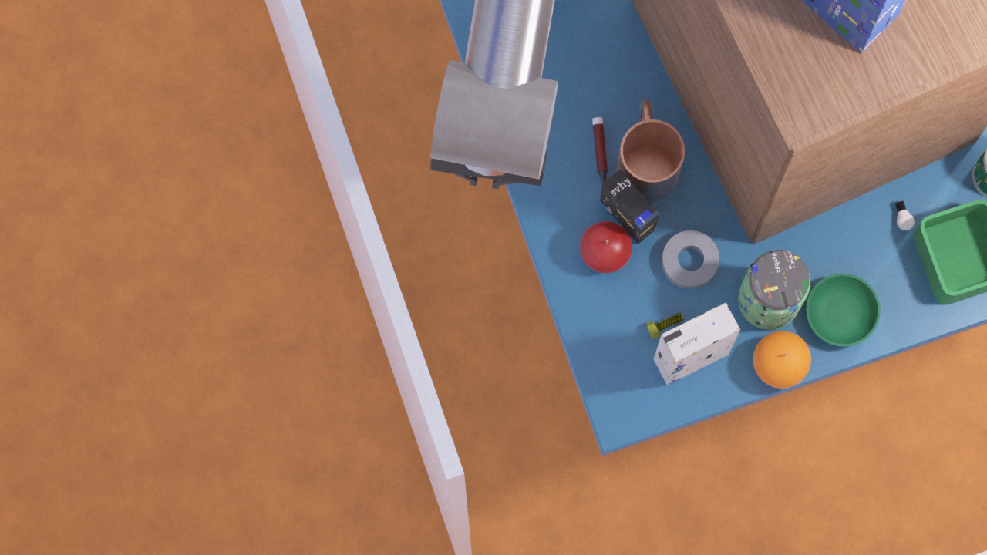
Q: depth from camera for the box at (628, 206)
Give it in feet.
A: 11.3 feet
Q: how far pixel (760, 263) from the marker at (600, 147)
Give it in feet.
A: 0.9 feet
Q: How far away does the mug at (651, 156) sit from the point where this was shot in feet?
A: 11.6 feet
Q: Estimate the camera's range to the marker at (600, 147). Give it in feet.
A: 11.6 feet
Q: What distance is pixel (274, 92) from the camera at in feet?
A: 13.9 feet
Q: How far away from the viewer does pixel (126, 367) sit in feet?
A: 13.7 feet
Q: What is the Euclidean distance between pixel (705, 466) and the box at (628, 206) in feet?
A: 2.6 feet
Q: Camera-to-bowl at (843, 310) range in feet?
A: 11.5 feet
